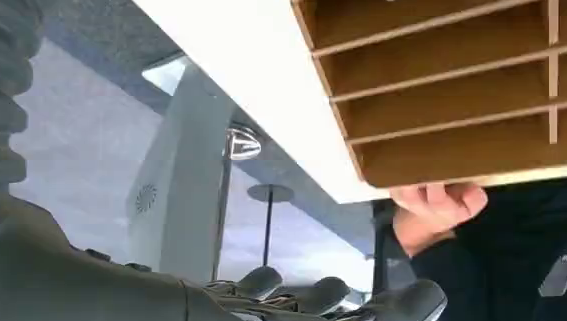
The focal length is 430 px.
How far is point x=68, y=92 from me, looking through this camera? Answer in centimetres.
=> Maybe 188.5 cm.
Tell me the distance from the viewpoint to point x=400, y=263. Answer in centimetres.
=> Close to 100.1 cm.
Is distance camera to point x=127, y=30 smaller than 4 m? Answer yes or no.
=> yes
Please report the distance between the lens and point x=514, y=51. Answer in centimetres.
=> 18.1 cm.
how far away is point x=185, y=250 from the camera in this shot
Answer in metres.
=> Estimated at 1.336 m.
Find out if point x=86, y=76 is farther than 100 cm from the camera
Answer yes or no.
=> yes
